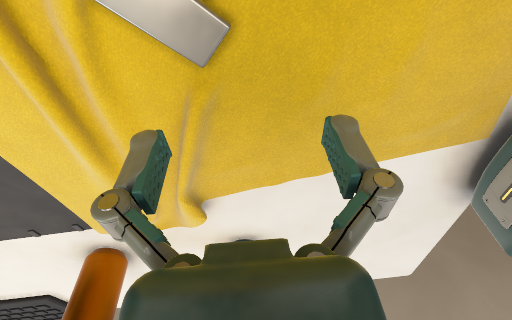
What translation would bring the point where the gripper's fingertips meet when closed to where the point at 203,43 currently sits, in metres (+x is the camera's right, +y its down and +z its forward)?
(-0.032, -0.071, 0.066)

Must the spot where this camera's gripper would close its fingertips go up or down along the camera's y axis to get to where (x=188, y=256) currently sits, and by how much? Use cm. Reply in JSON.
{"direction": "down", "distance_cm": 3.9}

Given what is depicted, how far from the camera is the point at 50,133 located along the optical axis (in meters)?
0.235

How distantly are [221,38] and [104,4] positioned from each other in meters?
0.074

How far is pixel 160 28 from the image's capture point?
6.96 inches

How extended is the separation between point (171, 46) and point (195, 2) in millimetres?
35

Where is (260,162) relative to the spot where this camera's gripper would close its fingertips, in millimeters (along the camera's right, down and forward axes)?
(10, 14, 173)

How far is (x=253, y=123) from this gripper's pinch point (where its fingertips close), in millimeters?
134

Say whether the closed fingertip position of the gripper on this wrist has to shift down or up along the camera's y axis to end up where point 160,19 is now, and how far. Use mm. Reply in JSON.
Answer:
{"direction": "up", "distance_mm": 81}

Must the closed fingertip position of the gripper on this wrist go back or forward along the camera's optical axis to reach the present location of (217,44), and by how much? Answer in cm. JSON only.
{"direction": "forward", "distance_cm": 6.8}

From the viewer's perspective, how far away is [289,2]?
178mm

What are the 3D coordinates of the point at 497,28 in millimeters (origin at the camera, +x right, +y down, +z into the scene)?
(184, -100, 200)

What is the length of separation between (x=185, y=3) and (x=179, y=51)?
32 millimetres

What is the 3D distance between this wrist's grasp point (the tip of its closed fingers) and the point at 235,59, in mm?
108

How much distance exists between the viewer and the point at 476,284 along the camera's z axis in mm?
1110

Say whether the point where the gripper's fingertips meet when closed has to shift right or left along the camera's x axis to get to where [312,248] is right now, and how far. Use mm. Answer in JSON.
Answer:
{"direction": "right", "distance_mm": 21}

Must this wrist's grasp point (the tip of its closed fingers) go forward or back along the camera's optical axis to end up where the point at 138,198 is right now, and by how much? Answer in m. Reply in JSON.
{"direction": "back", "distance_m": 0.026}

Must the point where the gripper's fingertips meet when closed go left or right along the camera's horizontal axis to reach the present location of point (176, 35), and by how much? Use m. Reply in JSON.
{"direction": "left", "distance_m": 0.050}

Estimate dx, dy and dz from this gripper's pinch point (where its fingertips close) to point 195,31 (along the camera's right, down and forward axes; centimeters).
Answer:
(-3.7, -7.6, 6.0)

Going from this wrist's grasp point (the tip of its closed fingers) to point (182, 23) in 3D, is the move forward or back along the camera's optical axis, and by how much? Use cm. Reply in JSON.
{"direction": "forward", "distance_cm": 5.6}
